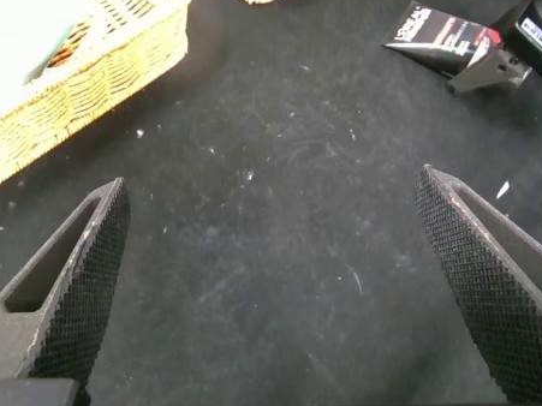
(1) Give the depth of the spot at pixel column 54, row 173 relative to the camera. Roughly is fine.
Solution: About 266 mm.
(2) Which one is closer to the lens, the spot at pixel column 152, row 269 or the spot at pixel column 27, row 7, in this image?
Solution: The spot at pixel column 27, row 7.
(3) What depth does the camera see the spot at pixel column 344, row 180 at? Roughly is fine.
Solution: About 320 mm.
